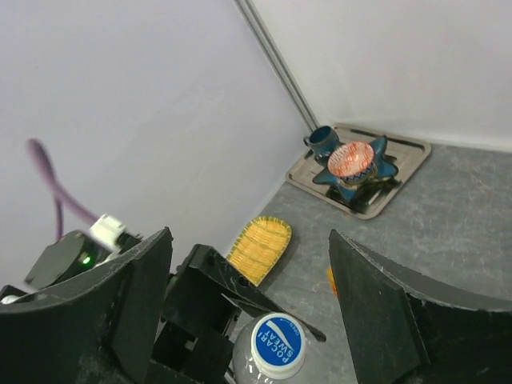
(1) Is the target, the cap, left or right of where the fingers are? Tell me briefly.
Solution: The cap? right.
